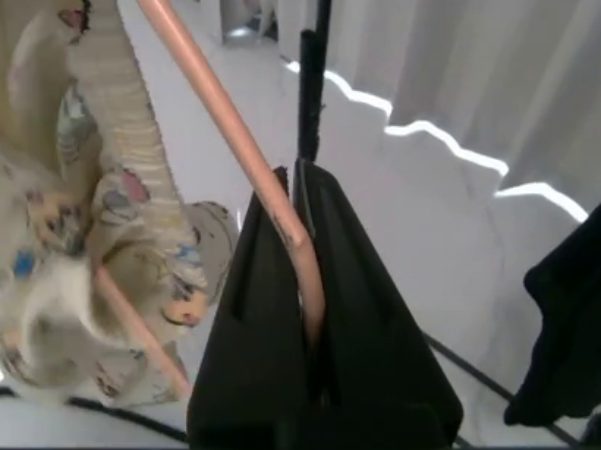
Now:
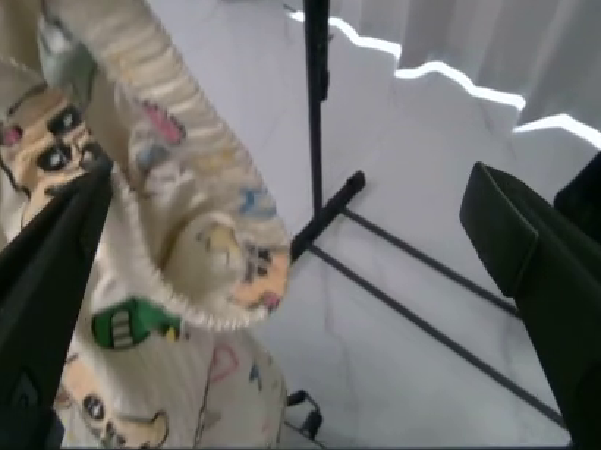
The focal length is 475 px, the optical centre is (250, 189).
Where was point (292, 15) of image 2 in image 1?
[287, 65]
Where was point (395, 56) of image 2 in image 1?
[385, 112]
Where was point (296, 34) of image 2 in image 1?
[290, 87]
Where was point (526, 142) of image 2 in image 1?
[505, 209]
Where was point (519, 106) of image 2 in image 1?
[502, 171]
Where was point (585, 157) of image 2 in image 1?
[562, 230]
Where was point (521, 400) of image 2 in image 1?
out of view
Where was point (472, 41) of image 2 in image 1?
[460, 106]
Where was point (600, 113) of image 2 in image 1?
[579, 183]
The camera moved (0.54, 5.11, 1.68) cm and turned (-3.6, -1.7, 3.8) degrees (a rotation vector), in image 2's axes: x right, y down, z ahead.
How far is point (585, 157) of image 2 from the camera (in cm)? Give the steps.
Match in image 1: (562, 230)
Lens distortion: too large to triangulate
Depth: about 131.4 cm
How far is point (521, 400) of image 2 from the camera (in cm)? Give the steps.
Match in image 1: out of view, so can't triangulate
Depth: about 98.3 cm
